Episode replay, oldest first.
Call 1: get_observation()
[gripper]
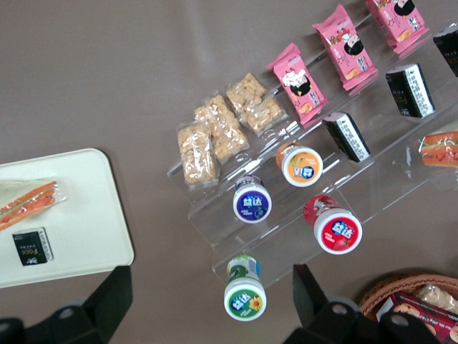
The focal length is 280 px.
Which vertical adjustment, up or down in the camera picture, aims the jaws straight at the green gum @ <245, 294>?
down
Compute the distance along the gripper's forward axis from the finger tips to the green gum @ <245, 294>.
7 inches
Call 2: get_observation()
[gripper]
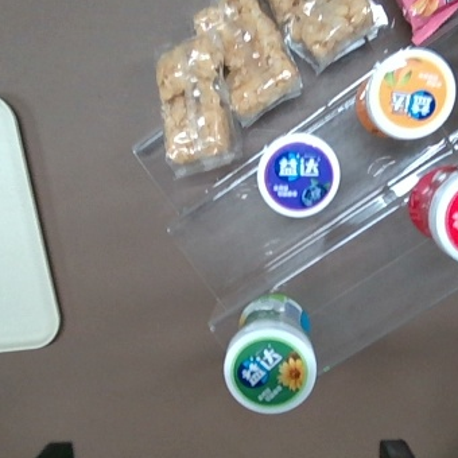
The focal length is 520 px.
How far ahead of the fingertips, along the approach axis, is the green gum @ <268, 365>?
6 inches
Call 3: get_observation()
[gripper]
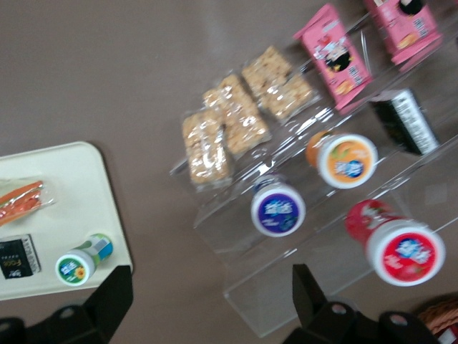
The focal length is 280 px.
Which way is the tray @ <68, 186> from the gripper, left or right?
left
